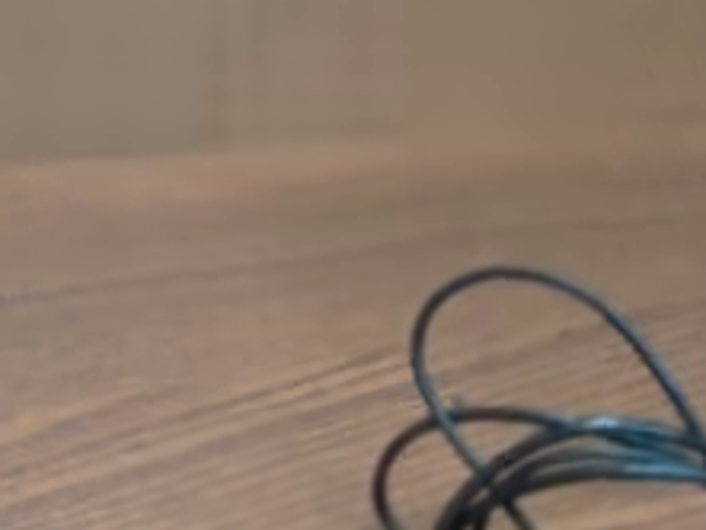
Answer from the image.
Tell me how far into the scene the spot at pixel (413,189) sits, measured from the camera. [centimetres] 65.6 centimetres.
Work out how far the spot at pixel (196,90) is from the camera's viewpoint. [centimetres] 66.2 centimetres.
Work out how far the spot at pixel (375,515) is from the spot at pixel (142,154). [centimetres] 34.1 centimetres.
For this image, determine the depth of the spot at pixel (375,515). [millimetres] 378 millimetres.
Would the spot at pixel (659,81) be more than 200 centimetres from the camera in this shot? No.
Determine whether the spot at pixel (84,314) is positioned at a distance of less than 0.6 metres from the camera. Yes.
